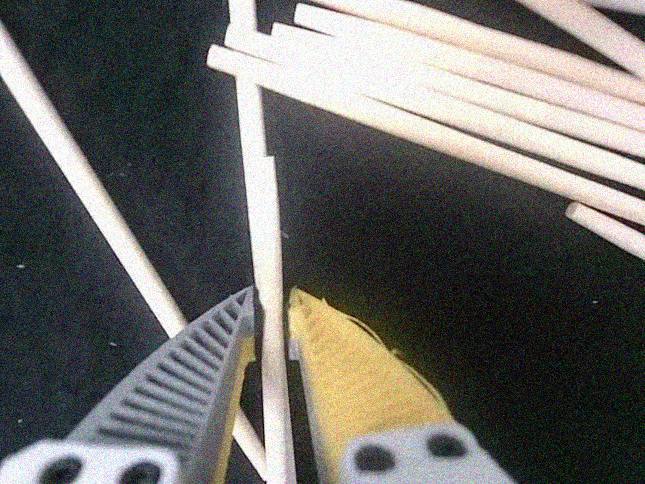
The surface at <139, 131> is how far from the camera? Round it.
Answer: About 0.12 meters.
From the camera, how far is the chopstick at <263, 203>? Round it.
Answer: About 0.12 meters.
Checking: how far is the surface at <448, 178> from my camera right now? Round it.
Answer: About 0.12 meters.
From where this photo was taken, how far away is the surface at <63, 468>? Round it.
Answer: About 0.07 meters.
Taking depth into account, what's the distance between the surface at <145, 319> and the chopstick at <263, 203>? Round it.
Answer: About 0.05 meters.
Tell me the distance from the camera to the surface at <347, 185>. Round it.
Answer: About 0.12 meters.
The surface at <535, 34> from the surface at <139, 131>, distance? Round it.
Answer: About 0.10 meters.
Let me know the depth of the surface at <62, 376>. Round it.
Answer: About 0.13 meters.
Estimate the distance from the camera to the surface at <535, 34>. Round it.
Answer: About 0.11 meters.
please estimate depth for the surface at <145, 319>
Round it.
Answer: About 0.13 meters.
